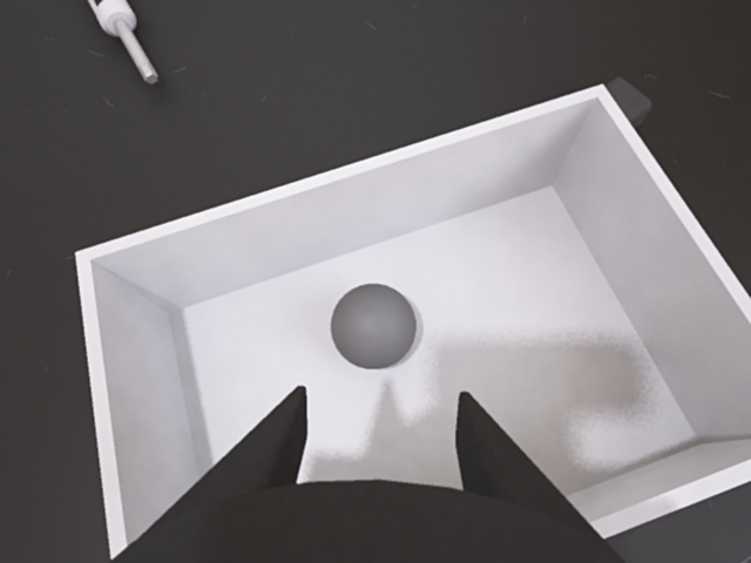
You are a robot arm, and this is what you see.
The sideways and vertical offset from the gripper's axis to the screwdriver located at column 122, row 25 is one hundred seventy-four millimetres left and one hundred thirty millimetres up.
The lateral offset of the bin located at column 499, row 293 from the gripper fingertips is fifty-eight millimetres right.
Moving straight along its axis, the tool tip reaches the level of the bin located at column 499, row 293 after one hundred twenty-six millimetres.
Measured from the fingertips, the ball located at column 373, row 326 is eighty millimetres away.
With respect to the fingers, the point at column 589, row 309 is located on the right.
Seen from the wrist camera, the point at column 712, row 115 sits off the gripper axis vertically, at seventy-four millimetres up.
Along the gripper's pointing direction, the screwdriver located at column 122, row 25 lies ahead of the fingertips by two hundred forty millimetres.
